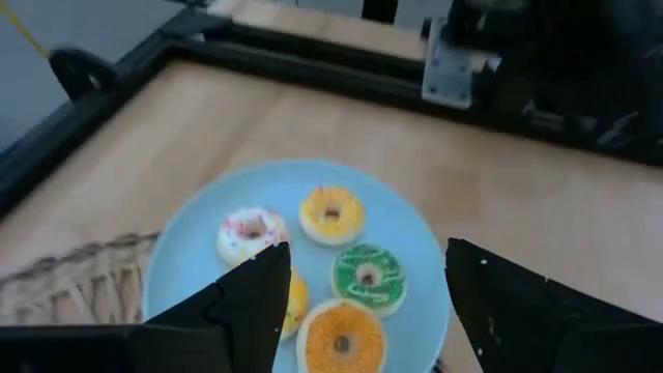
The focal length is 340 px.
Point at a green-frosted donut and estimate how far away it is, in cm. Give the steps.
Pixel: (367, 270)
Opposite edges: (336, 261), (405, 293)
Size in pixels = sqrt((405 - 336)^2 + (293 - 261)^2) = 76 px
Physical size: about 4.2 cm
Depth = focal length * physical size / size in pixels = 340 * 4.2 / 76 = 18.8 cm
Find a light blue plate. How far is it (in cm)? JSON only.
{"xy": [275, 184], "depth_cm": 23.1}
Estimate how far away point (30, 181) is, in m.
0.24
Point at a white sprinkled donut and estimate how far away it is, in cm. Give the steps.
Pixel: (252, 231)
Opposite edges: (218, 247), (280, 216)
Size in pixels = sqrt((280 - 218)^2 + (247 - 216)^2) = 69 px
Physical size: about 4.1 cm
Depth = focal length * physical size / size in pixels = 340 * 4.1 / 69 = 20.2 cm
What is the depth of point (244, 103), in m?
0.31
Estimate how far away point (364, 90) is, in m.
0.32
